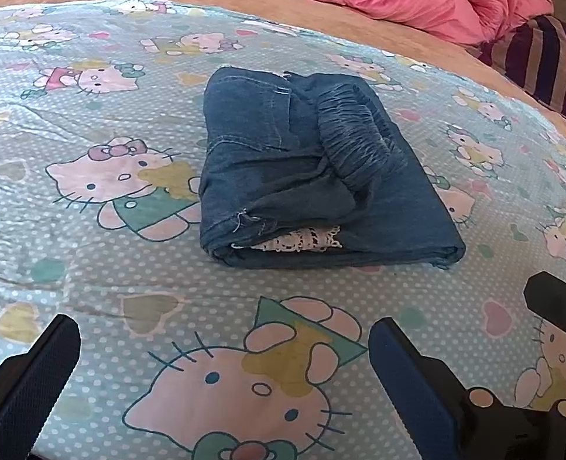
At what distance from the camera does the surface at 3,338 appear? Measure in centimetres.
~14.0 cm
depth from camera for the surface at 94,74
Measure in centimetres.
~32.0 cm
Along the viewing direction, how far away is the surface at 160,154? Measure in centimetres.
~25.9 cm
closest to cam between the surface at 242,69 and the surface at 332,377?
The surface at 332,377
